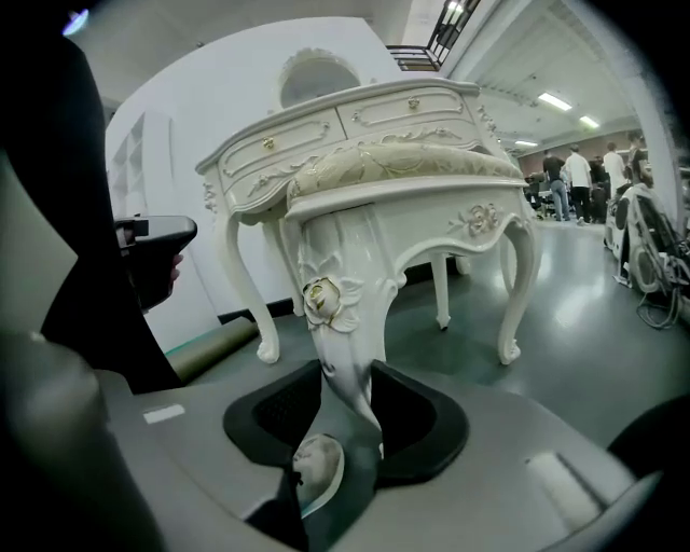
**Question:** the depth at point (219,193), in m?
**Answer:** 0.398

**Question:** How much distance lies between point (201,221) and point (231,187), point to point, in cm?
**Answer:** 71.8

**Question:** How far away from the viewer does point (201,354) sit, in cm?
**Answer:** 58.2

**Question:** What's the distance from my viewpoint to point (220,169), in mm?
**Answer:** 369

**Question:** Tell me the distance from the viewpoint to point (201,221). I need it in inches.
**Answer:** 31.3

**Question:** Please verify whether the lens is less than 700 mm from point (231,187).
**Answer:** Yes.

